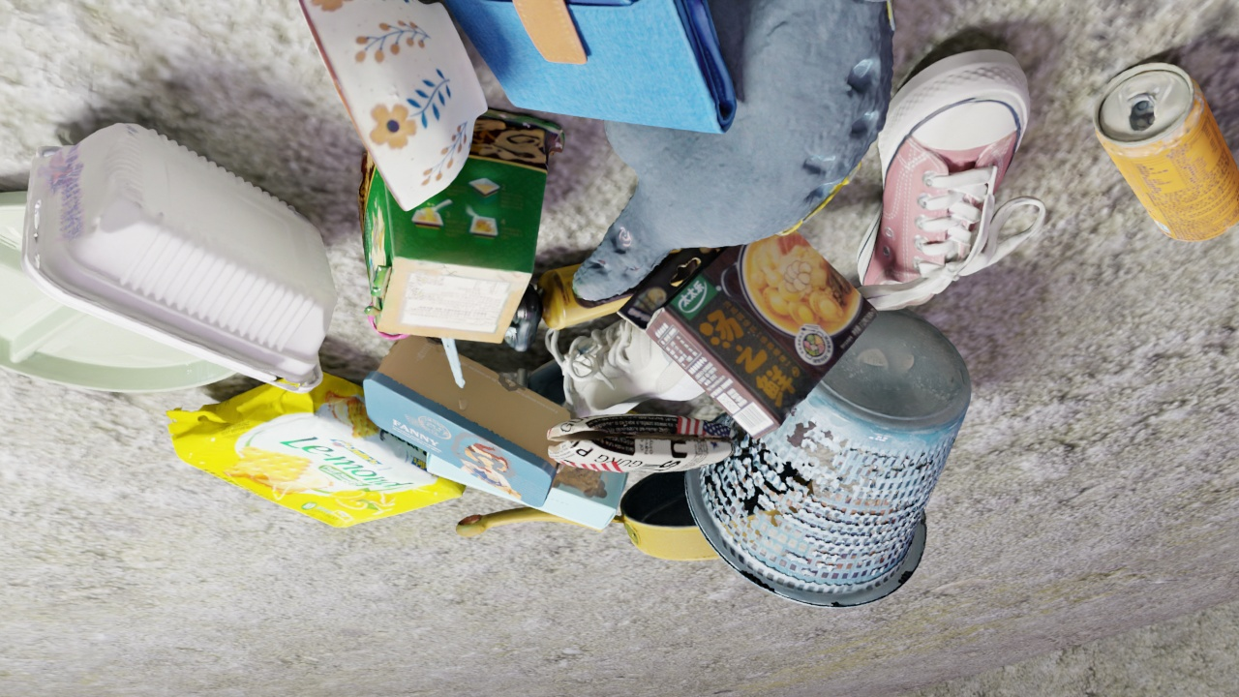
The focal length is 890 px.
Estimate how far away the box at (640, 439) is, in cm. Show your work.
Opposite edges: (549, 443), (732, 443)
Physical size: about 14.2 cm
Apparent size = 732 - 549 = 183 px
Distance from the camera = focal length * physical size / apparent size = 890 * 14.2 / 183 = 69.1 cm
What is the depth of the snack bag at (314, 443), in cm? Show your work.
Opposite edges: (166, 412), (463, 492)
Physical size: about 28.1 cm
Apparent size = sqrt((463 - 166)^2 + (492 - 412)^2) = 308 px
Distance from the camera = focal length * physical size / apparent size = 890 * 28.1 / 308 = 81.2 cm
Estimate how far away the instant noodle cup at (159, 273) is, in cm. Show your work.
Opposite edges: (27, 185), (335, 307)
Physical size: about 19.3 cm
Apparent size = sqrt((335 - 27)^2 + (307 - 185)^2) = 331 px
Distance from the camera = focal length * physical size / apparent size = 890 * 19.3 / 331 = 51.9 cm
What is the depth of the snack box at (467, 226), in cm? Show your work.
Opposite edges: (493, 109), (493, 343)
Physical size: about 14.3 cm
Apparent size = 343 - 109 = 234 px
Distance from the camera = focal length * physical size / apparent size = 890 * 14.3 / 234 = 54.4 cm
